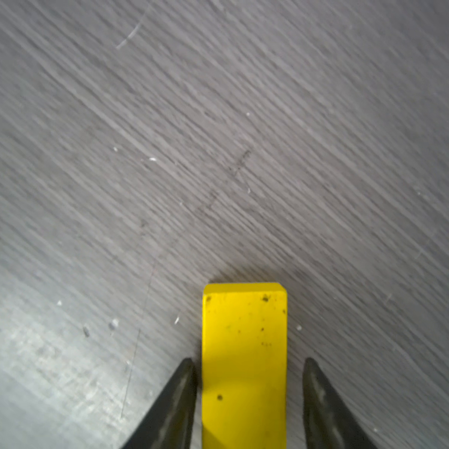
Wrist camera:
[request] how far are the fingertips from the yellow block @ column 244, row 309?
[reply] 3.1 cm
